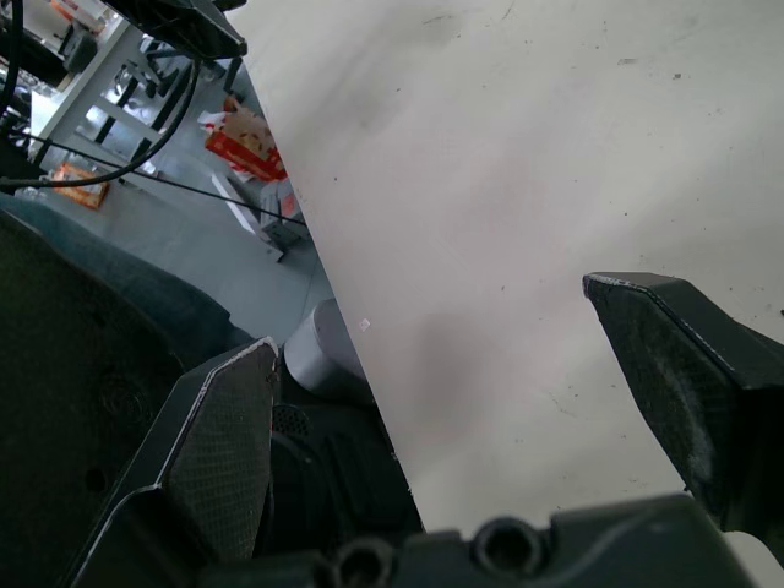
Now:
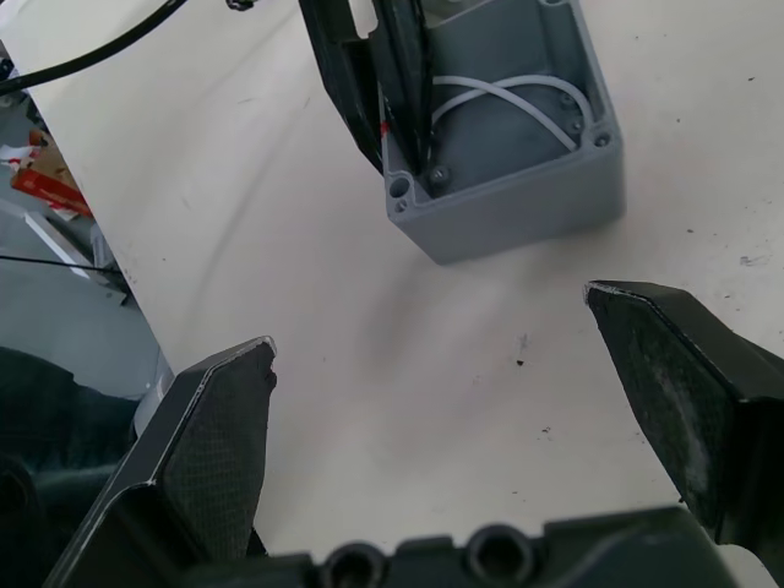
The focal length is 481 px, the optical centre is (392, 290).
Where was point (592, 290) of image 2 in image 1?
on the gripper
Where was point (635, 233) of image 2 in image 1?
out of view
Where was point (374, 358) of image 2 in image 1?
[575, 326]
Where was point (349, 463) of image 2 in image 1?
[529, 441]
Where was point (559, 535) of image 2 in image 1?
on the gripper
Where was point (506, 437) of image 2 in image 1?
hidden
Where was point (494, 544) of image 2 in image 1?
on the gripper
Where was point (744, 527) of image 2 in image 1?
on the gripper
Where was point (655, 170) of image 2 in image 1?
out of view
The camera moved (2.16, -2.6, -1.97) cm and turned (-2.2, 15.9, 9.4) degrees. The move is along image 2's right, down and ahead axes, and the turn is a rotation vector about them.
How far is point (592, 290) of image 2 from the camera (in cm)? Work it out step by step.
In image 1: it moves with the camera, so can't triangulate
Estimated depth ≈ 10.4 cm
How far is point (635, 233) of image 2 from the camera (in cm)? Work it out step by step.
In image 1: out of view, so can't triangulate
Estimated depth ≈ 16.1 cm
